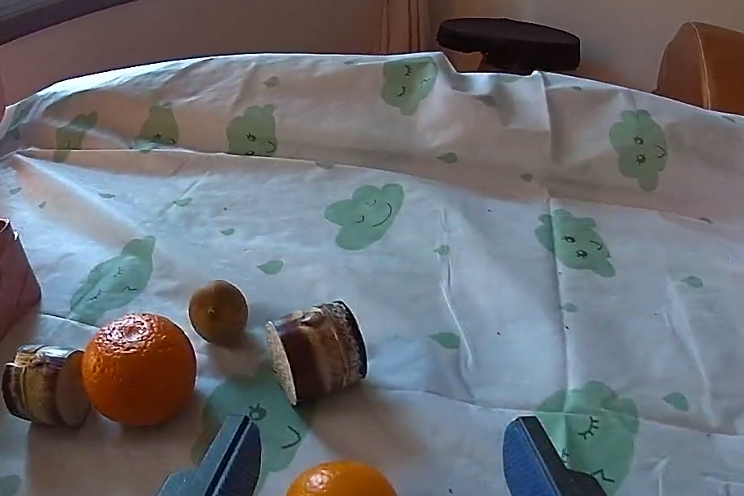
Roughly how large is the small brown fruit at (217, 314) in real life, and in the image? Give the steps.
Actual size ≈ 2.8 cm
Endpoints: (211, 344), (225, 281)
Size in pixels = √((225 - 211)² + (344 - 281)²) = 65 px
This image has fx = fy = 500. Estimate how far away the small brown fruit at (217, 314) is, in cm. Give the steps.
Depth = focal length · actual size / size in pixels = 500 · 2.8 / 65 = 21.5 cm
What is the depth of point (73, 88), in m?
0.410
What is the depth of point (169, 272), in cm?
25.6
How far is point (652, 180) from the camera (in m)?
0.307
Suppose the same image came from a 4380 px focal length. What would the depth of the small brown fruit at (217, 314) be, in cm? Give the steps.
Depth = focal length · actual size / size in pixels = 4380 · 2.8 / 65 = 188.7 cm
